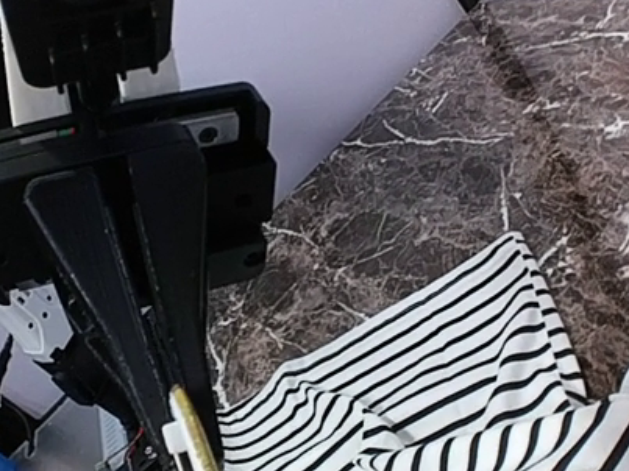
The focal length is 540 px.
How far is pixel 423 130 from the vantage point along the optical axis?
24.87 inches

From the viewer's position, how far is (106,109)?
14.4cm

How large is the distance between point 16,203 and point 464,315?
0.343 metres

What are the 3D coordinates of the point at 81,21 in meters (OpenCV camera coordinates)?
(-0.046, -0.044, 0.095)

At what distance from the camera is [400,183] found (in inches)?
23.09

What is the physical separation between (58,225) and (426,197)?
0.458 meters

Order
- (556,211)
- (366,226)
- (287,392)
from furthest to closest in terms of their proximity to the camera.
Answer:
1. (366,226)
2. (287,392)
3. (556,211)

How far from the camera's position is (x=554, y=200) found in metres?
0.419

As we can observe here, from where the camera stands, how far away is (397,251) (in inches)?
20.09

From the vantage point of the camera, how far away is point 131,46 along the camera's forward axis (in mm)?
105

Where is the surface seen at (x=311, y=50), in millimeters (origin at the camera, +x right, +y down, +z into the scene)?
(-1, -268, 748)

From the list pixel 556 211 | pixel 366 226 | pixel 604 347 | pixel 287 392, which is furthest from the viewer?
pixel 366 226

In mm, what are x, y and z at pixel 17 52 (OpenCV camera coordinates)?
(-62, -40, 97)

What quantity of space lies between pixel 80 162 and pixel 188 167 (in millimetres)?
28

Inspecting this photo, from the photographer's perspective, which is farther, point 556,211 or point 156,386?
point 556,211

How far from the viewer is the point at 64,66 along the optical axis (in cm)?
10.4

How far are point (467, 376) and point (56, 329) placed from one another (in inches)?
14.65

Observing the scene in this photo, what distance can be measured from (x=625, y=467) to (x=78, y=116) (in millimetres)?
238

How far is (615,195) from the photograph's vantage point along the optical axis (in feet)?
1.242

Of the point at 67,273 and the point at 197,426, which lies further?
the point at 67,273

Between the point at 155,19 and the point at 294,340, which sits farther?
the point at 294,340

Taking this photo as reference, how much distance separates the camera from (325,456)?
37.3 cm

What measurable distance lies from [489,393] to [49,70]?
31.7cm
